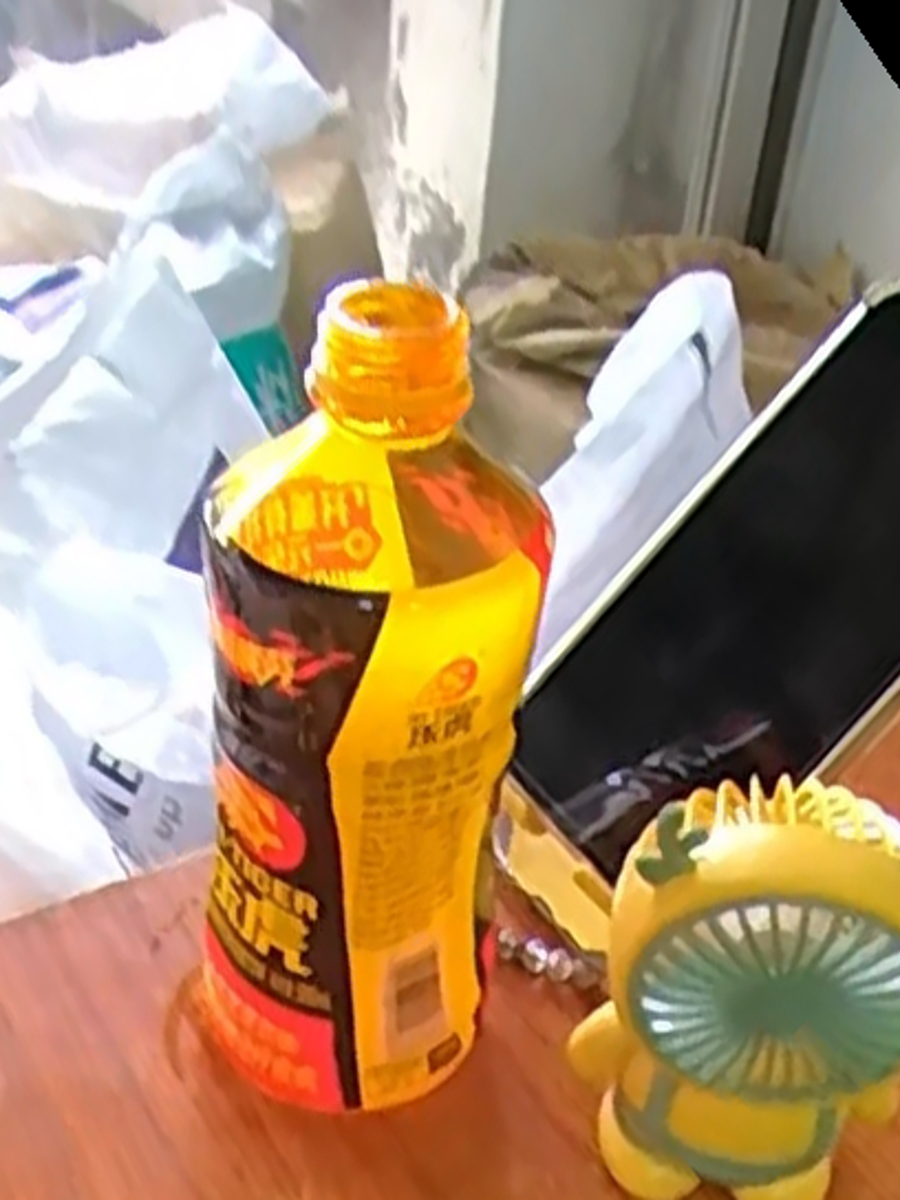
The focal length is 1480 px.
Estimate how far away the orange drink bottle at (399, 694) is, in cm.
33.0
